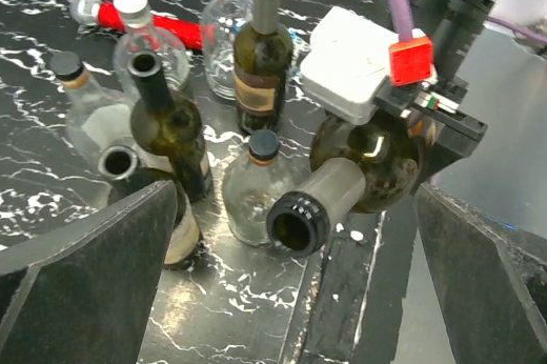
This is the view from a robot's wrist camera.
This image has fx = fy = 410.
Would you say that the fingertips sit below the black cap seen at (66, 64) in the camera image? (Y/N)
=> Y
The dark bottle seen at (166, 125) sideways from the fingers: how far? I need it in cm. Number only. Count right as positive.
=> -13.3
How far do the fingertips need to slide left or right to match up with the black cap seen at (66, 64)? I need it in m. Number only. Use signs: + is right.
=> -0.213
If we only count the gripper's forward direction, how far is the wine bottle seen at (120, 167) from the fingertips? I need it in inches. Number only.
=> 4.1
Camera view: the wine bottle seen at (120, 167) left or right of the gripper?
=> left
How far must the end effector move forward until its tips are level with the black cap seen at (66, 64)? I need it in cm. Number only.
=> 21.3
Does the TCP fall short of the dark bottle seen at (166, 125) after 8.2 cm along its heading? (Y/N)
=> Y
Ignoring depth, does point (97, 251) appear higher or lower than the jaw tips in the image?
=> lower
